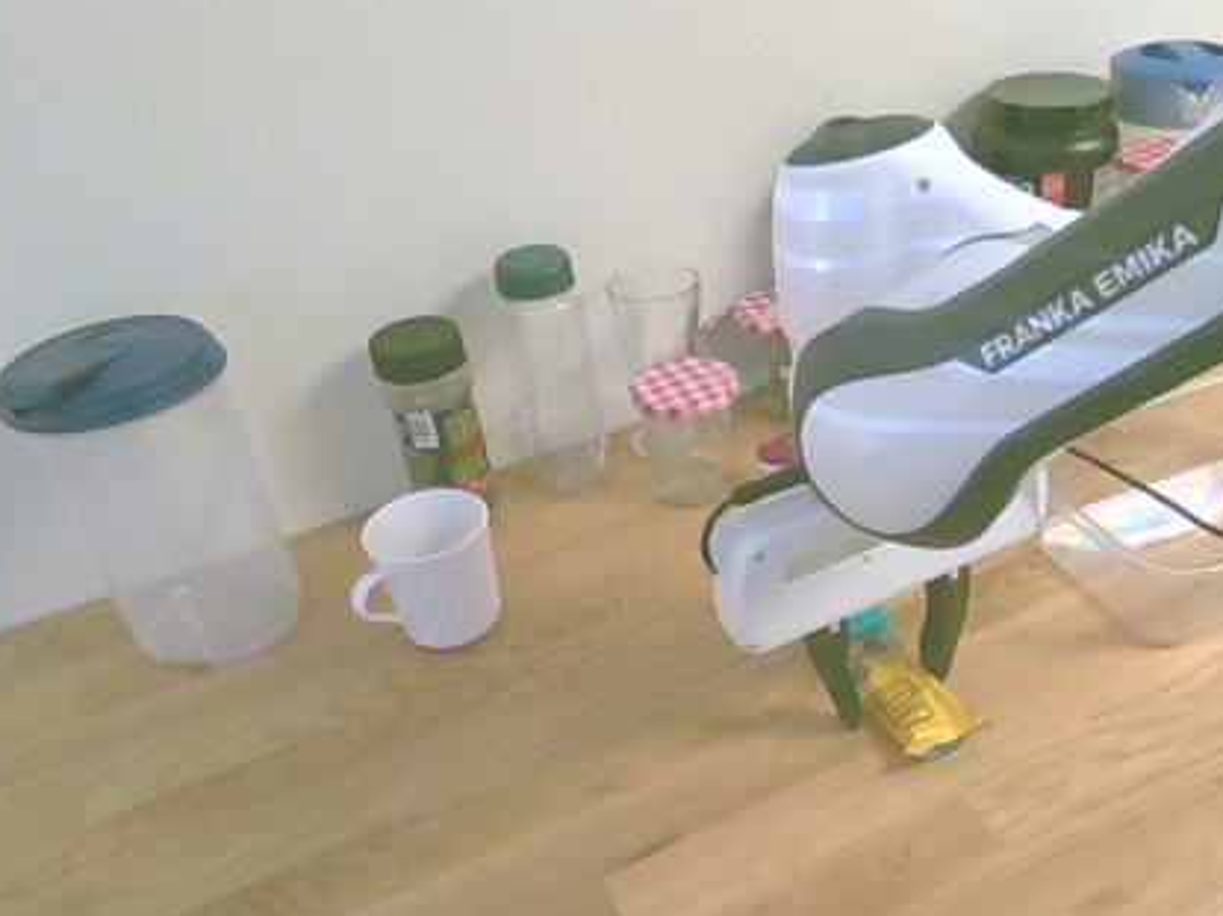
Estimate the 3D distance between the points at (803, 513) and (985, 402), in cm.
20.5
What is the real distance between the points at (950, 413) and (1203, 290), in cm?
9.5
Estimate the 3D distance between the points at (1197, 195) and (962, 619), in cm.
39.2
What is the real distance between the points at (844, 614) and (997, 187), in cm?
25.0
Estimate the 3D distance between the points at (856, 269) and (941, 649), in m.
0.278
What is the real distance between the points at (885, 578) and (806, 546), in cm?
6.2
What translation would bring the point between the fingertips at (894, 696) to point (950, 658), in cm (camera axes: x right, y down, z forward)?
3.3, -2.5, -1.1
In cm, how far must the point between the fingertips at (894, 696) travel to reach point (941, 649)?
4.3
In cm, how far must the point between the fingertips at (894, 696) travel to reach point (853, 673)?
5.7
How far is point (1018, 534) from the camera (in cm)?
66.6
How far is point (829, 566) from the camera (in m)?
0.610
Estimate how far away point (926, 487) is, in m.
0.421
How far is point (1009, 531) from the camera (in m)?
0.661
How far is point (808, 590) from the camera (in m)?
0.611
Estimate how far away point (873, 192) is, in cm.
48.7
